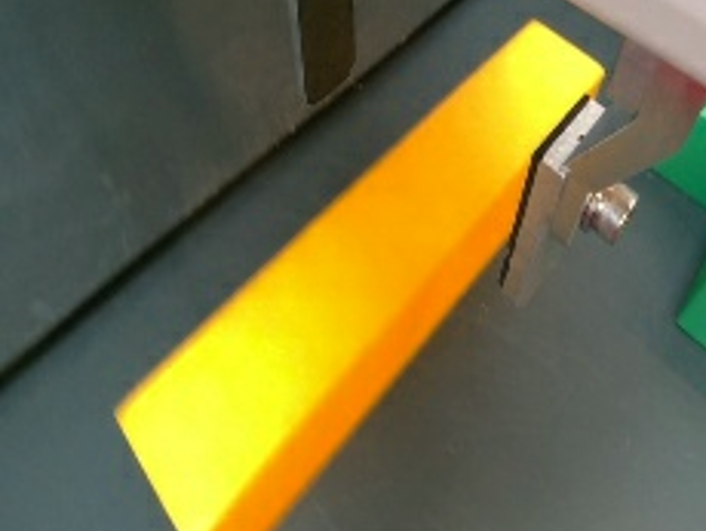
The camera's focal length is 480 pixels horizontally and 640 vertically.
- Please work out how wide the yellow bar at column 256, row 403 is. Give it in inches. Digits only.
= 2.1
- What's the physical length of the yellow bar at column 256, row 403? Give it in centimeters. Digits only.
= 19.7
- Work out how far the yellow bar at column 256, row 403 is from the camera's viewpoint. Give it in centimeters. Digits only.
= 13.0
